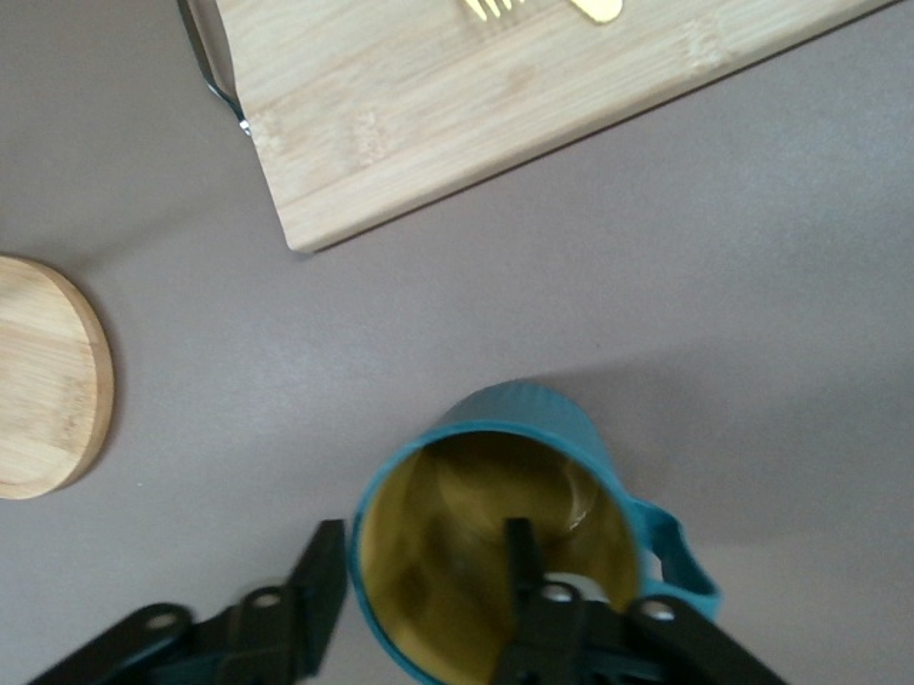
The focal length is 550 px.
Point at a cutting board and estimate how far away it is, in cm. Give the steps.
Position in the image: (54, 360)
Edges: (56, 273), (56, 487)
Size in the image = 487 - 273 = 214 px
True size ≈ 12.3 cm
Depth = focal length · true size / size in the image = 550 · 12.3 / 214 = 31.6 cm
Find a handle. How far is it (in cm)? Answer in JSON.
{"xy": [703, 588], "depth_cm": 15.9}
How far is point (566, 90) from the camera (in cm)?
21.8
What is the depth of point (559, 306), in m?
0.236
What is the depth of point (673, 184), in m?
0.220
